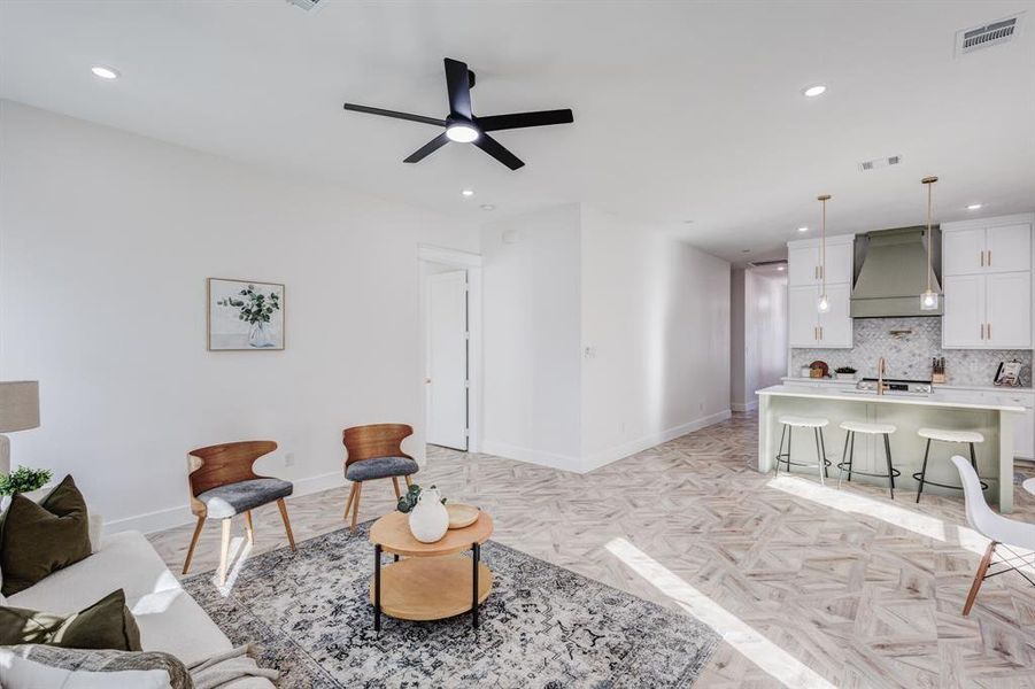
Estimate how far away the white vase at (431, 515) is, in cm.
235.4
